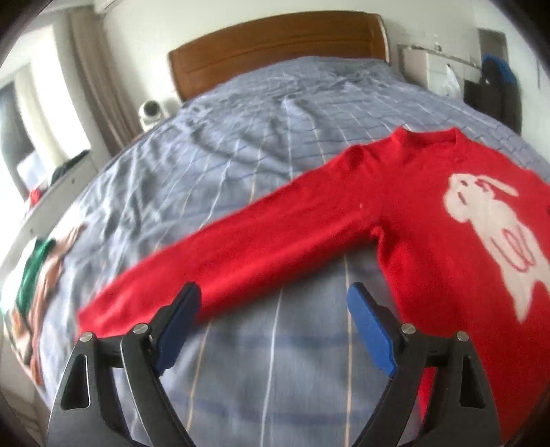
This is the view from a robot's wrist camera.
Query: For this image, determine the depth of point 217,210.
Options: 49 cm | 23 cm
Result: 23 cm
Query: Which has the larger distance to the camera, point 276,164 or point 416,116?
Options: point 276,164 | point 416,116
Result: point 416,116
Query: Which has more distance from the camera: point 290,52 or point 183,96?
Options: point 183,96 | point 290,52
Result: point 183,96
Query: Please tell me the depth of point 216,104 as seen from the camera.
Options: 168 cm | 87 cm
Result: 87 cm
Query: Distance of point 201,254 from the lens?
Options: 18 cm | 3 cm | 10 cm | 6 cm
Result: 18 cm
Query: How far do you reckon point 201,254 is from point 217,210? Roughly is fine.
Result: 7 cm.
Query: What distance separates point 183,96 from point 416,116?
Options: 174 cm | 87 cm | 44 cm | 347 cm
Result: 174 cm
